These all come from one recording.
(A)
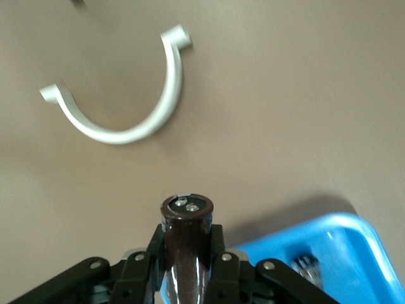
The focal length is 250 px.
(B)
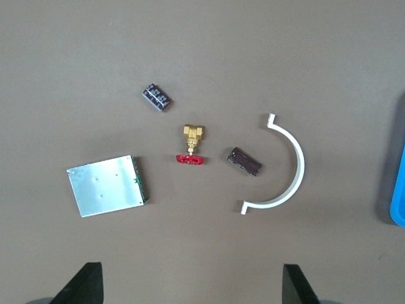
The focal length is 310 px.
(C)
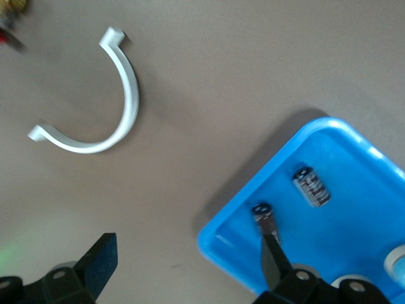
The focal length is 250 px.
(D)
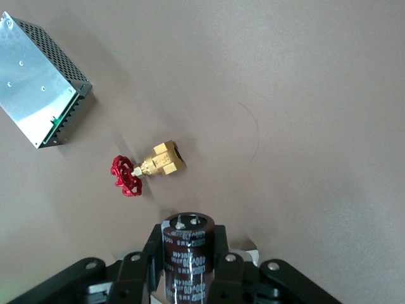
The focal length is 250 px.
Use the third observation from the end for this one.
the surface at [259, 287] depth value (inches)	24.6
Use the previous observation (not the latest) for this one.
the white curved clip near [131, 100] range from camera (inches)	12.2
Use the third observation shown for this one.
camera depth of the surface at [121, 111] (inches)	13.4
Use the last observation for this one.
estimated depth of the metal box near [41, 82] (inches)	11.1
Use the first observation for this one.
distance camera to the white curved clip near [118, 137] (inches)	11.6
